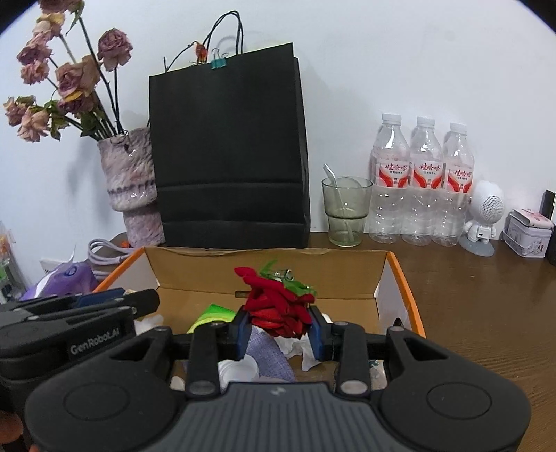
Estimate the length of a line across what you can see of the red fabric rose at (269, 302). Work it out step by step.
Real size: about 2.5 cm
Endpoints: (259, 327), (279, 281)
Size in pixels = sqrt((279 - 259)^2 + (327 - 281)^2) = 50 px
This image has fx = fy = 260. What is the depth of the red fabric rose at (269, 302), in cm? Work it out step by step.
Distance from the camera = focal length * real size / size in pixels = 260 * 2.5 / 50 = 13.0 cm
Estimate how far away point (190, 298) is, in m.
0.345
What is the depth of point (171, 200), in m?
0.415
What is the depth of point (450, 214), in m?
0.395
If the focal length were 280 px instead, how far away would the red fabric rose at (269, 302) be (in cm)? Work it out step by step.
Distance from the camera = focal length * real size / size in pixels = 280 * 2.5 / 50 = 14.0 cm
